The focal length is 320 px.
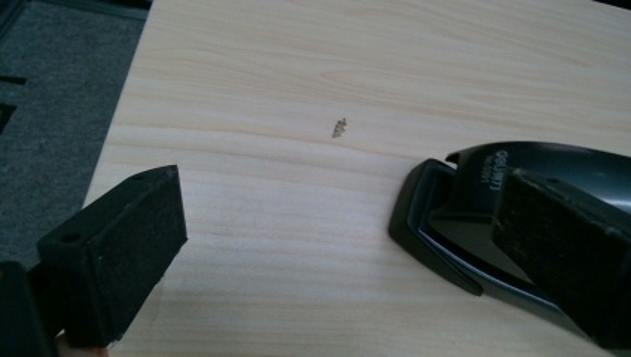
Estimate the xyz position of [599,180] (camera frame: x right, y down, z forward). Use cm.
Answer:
(10.8, 0.1, 12.0)

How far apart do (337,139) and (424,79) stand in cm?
8.7

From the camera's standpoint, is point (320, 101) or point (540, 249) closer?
point (540, 249)

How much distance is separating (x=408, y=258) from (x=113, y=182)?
0.134m

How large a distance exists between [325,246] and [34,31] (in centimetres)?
127.4

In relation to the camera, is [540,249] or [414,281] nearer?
[540,249]

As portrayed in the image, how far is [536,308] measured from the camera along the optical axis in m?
0.143

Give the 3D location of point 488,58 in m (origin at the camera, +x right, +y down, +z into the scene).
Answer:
(0.134, -0.092, 0.246)

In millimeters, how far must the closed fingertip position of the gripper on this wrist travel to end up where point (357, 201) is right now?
47

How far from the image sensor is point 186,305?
0.393 feet

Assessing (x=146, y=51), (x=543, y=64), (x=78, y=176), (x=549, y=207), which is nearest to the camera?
(x=549, y=207)

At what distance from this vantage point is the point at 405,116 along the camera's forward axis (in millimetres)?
194

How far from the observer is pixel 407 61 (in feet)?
0.723

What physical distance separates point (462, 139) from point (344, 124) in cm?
7.6

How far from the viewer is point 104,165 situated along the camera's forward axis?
0.138m

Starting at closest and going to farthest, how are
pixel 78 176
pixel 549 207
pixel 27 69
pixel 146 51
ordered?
pixel 549 207
pixel 146 51
pixel 78 176
pixel 27 69

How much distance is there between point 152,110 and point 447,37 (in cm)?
21.6

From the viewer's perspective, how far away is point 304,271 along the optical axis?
0.135 meters

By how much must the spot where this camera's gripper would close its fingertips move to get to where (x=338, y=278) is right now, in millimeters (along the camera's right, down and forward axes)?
(0, 36, 25)

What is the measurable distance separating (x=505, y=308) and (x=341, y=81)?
0.485 feet

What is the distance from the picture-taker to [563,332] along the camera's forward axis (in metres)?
0.150

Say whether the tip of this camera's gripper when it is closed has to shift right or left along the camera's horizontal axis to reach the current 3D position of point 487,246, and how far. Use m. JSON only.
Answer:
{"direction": "right", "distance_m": 0.056}

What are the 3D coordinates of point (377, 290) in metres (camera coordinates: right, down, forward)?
(0.027, 0.049, 0.139)

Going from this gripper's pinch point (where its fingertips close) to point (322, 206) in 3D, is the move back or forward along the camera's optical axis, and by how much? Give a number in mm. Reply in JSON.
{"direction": "forward", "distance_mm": 40}

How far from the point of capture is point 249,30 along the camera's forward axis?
199 mm

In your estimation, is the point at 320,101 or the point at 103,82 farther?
the point at 103,82

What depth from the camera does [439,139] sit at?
7.56 inches
